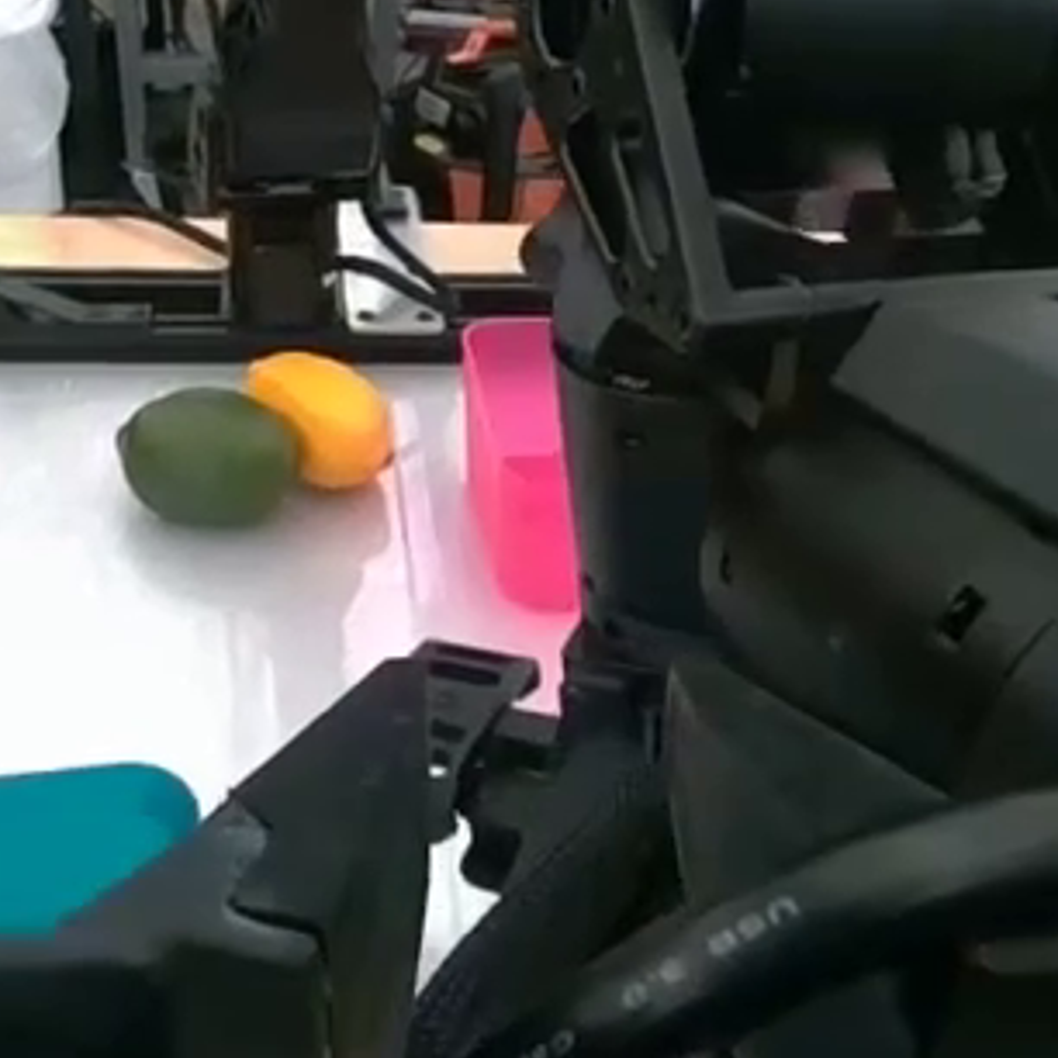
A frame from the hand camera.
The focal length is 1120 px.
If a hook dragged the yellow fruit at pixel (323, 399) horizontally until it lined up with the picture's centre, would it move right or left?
right

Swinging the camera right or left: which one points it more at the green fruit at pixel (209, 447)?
left

